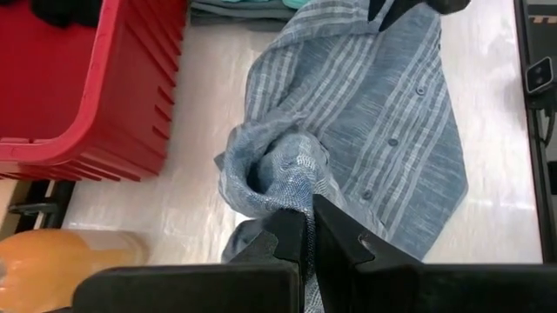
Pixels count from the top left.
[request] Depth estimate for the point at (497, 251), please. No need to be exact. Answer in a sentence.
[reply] I'd say 382 mm.
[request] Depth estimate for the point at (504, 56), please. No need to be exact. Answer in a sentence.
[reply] I'd say 470 mm.
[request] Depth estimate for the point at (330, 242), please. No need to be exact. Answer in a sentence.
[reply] I'd say 74 mm.
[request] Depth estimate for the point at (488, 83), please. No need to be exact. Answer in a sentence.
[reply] I'd say 459 mm.
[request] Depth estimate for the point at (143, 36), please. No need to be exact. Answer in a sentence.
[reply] I'd say 360 mm.
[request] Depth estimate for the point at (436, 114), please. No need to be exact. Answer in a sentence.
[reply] I'd say 419 mm.
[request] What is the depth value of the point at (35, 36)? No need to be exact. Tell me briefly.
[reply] Close to 514 mm.
